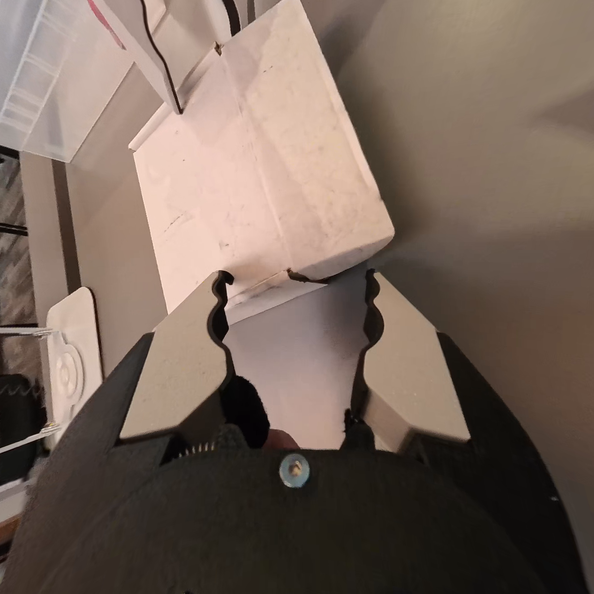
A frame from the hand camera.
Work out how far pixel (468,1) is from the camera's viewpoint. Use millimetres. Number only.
133
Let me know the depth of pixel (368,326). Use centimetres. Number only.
10.8
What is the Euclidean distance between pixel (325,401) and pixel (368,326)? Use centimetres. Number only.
8.8
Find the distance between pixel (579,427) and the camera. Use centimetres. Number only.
11.1
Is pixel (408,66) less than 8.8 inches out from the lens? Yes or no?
yes
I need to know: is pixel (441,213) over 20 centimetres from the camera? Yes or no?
no
